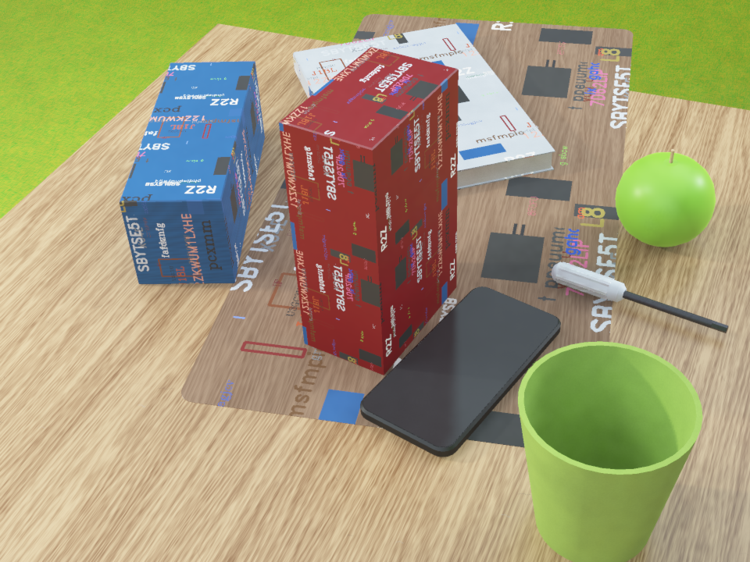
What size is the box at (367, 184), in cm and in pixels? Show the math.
Real size ≈ 20.3 cm
Opposite edges: (366, 367), (369, 48)
Size in the image = sqrt((369 - 366)^2 + (367 - 48)^2) = 319 px
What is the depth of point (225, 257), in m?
0.755
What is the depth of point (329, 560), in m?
0.587
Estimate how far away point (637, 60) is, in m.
2.315
